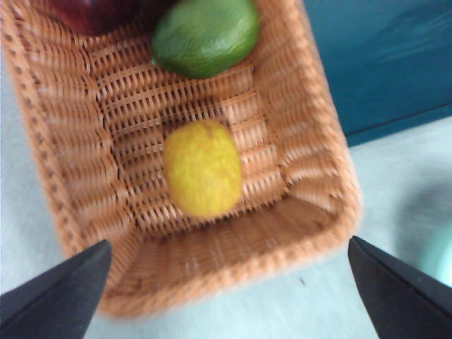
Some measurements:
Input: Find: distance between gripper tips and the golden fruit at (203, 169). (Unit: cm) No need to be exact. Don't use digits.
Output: eleven centimetres
